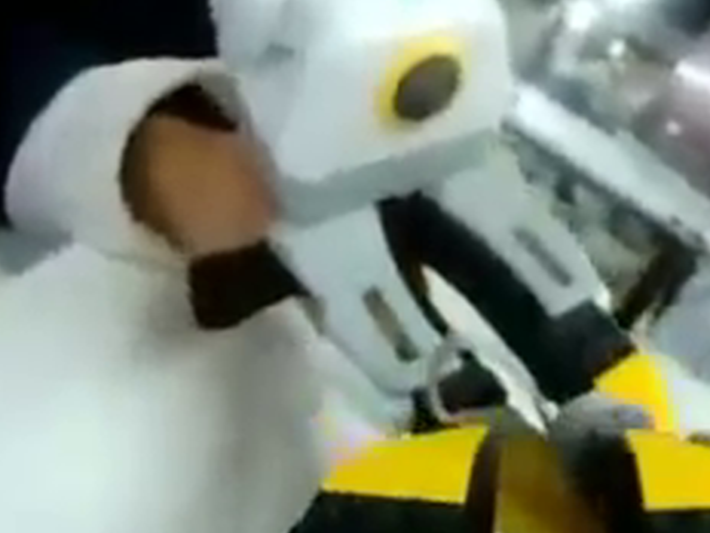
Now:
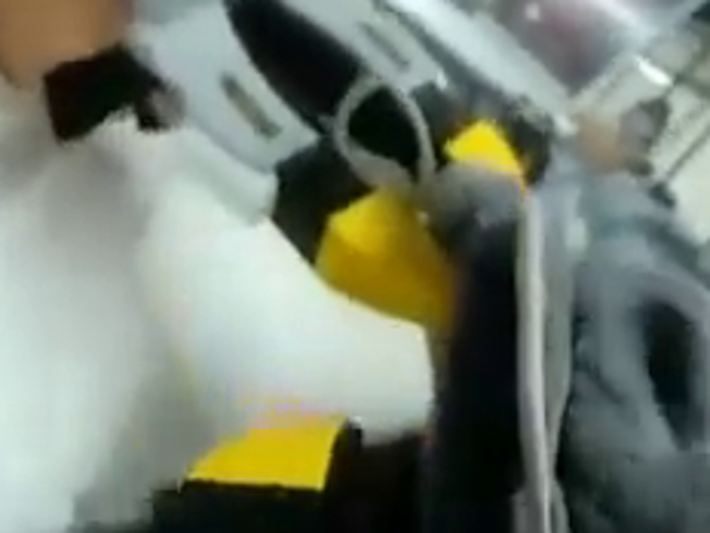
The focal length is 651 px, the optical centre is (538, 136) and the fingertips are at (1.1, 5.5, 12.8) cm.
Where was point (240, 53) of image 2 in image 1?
[387, 261]
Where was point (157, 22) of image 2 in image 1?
[302, 225]
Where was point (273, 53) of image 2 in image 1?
[426, 253]
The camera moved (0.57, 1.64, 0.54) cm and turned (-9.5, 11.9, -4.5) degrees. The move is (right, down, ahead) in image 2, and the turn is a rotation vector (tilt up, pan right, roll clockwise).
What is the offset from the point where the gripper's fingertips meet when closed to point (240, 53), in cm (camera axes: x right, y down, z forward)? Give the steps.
In image 1: (387, 261)
Lens distortion: too large to triangulate
Depth by eye ≈ 16.6 cm
Right of the camera ≈ -8.3 cm
Down from the camera ≈ -2.3 cm
From the fingertips = (right, down, depth) - fingertips = (-8.3, -2.3, 16.6) - (1.1, 5.5, 12.8) = (-9.4, -7.8, 3.8) cm
Would closing now pinch that exact spot? no
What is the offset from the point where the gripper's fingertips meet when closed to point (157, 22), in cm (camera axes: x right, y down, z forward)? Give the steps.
In image 1: (302, 225)
Lens distortion: too large to triangulate
Depth by eye ≈ 15.9 cm
Right of the camera ≈ -10.8 cm
Down from the camera ≈ -3.2 cm
From the fingertips = (right, down, depth) - fingertips = (-10.8, -3.2, 15.9) - (1.1, 5.5, 12.8) = (-11.9, -8.7, 3.1) cm
Would closing now pinch that exact spot? no
